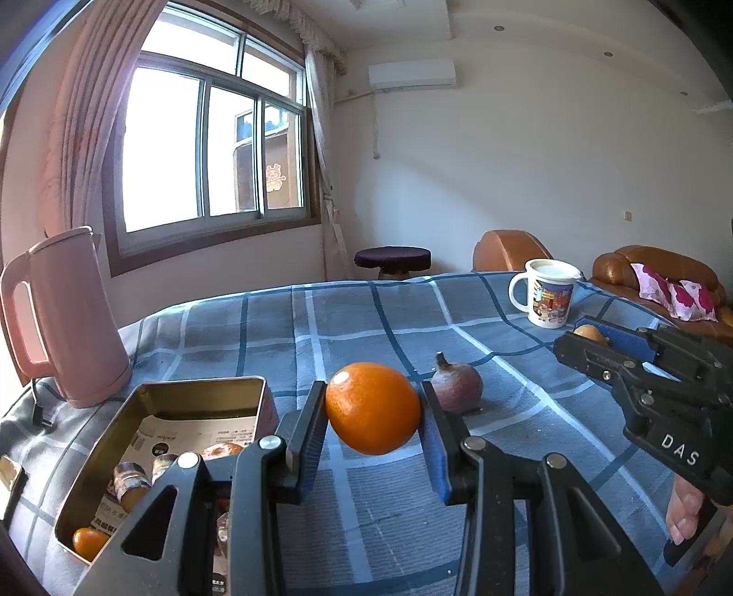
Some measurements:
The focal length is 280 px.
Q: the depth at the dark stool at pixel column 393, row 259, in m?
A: The camera is 2.085 m from the dark stool at pixel column 393, row 259.
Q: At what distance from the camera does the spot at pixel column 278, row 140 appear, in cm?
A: The camera is 183.3 cm from the spot at pixel column 278, row 140.
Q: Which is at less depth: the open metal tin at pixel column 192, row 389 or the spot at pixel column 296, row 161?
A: The open metal tin at pixel column 192, row 389, by the look of it.
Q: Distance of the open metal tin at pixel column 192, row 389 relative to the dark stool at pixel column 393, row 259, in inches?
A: It's about 77.1 in.
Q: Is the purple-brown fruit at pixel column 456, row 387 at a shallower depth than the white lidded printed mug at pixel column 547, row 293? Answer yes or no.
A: yes
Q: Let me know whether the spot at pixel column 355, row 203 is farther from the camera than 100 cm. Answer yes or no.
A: yes
